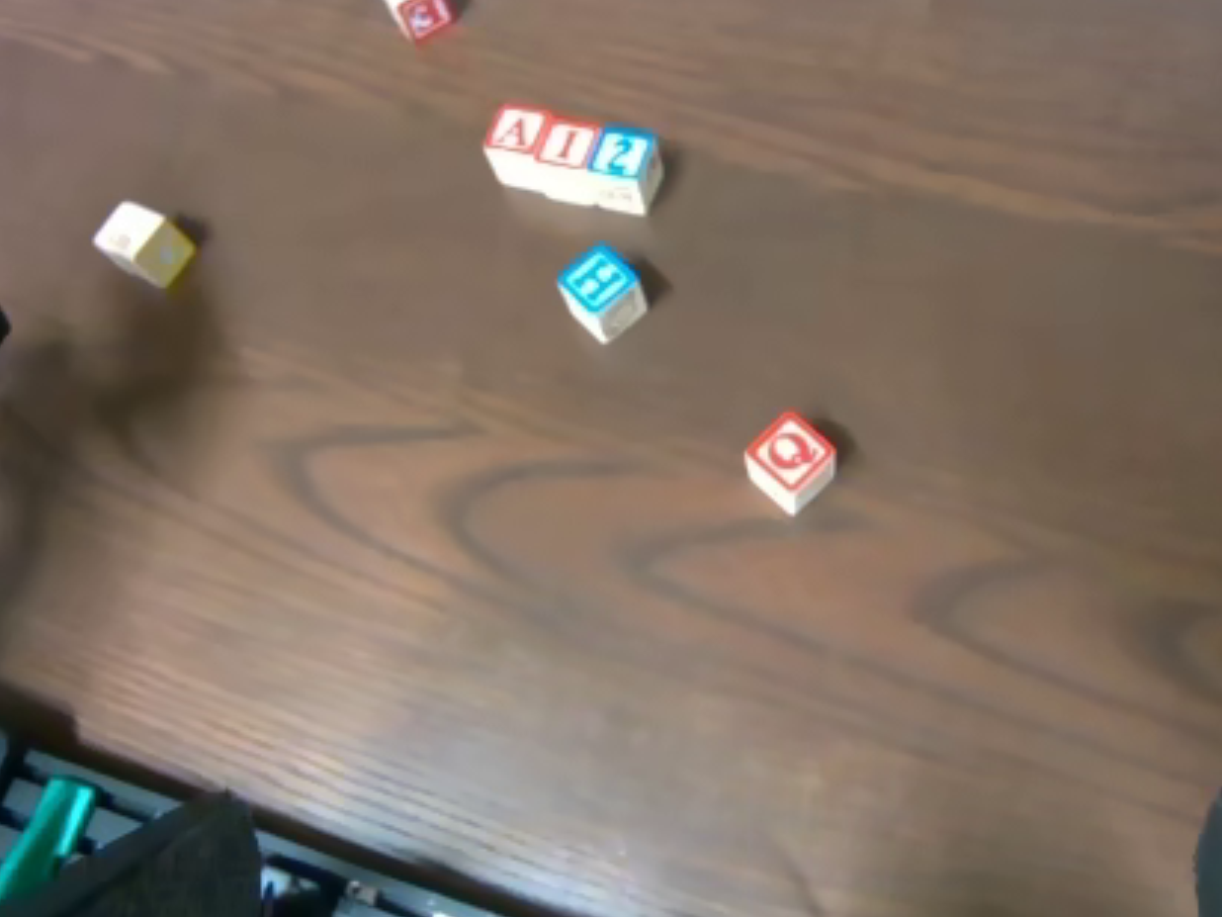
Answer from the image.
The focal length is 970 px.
Tell me if the cube at (600, 289) would slide into a 70 millimeters opening without touching the sides.
1) No 2) Yes
2
Would a ruler show the block at (793, 455) as wider than 70 millimeters?
1) No 2) Yes
1
Find the depth of the block at (793, 455).
1) 432 millimeters 2) 230 millimeters 3) 122 millimeters 4) 65 millimeters
1
Estimate the true distance between the block at (793, 455) and the cube at (600, 289).
1) 217 millimeters 2) 130 millimeters
2
At what distance from the camera does the cube at (600, 289) appear?
1) 472 millimeters 2) 217 millimeters
1
